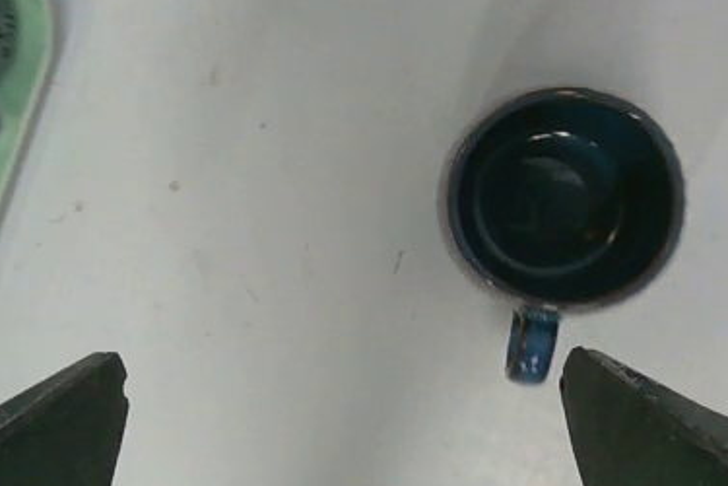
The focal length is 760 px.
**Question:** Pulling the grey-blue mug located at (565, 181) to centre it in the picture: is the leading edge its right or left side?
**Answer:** left

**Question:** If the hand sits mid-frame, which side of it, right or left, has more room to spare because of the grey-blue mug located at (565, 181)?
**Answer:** left

